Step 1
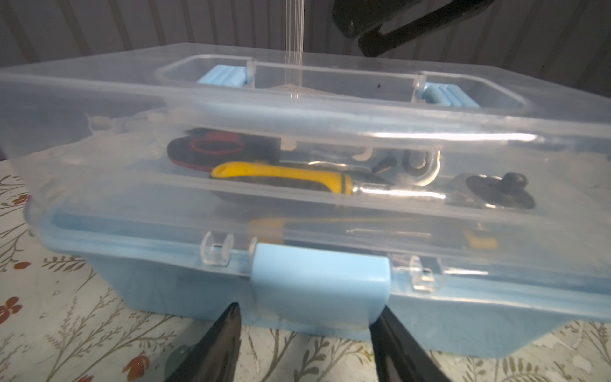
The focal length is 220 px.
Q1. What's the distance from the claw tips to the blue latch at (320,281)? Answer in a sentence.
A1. The fingertips are 35 mm from the blue latch at (320,281).

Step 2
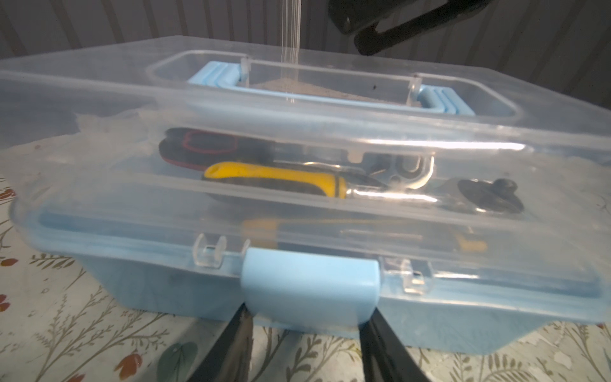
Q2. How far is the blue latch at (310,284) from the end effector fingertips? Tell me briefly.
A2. roughly 35 mm

